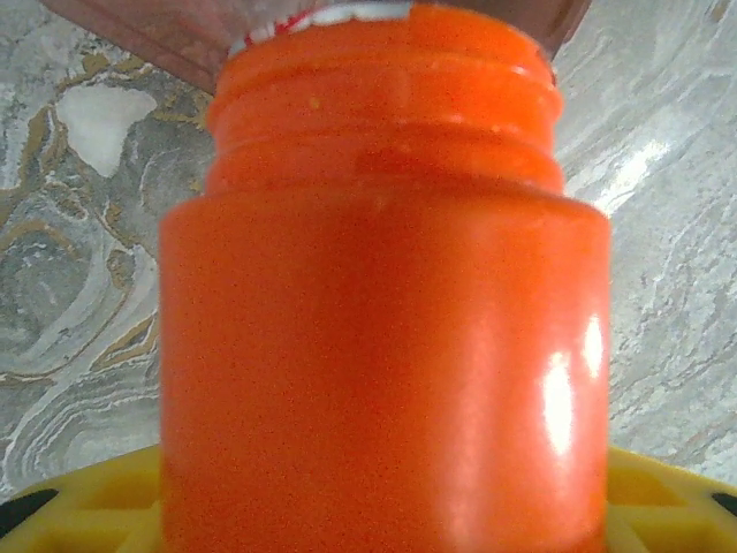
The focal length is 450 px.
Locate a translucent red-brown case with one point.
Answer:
(150, 29)

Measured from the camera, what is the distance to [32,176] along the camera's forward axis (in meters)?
0.103

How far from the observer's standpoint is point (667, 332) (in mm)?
123

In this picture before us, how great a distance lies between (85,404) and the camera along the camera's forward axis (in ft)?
0.382

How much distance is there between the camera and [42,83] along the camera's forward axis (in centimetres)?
9.9

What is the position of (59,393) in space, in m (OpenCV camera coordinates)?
(-0.081, 0.030, 0.115)

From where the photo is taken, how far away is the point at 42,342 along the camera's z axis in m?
0.112

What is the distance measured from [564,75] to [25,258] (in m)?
0.135

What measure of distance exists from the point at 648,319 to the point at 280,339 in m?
0.112

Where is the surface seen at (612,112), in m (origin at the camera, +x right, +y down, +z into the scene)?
(0.057, -0.040, 0.108)

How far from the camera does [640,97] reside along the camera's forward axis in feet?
0.354

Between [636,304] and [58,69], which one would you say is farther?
[636,304]

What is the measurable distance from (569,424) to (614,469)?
0.087 ft

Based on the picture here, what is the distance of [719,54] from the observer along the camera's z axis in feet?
0.350

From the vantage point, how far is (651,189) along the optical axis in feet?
0.371

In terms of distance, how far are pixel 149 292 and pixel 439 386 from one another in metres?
0.090

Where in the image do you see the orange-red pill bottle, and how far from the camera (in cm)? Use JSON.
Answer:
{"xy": [386, 346], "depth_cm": 4.6}

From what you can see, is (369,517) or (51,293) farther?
(51,293)

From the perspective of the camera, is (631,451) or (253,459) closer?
(253,459)
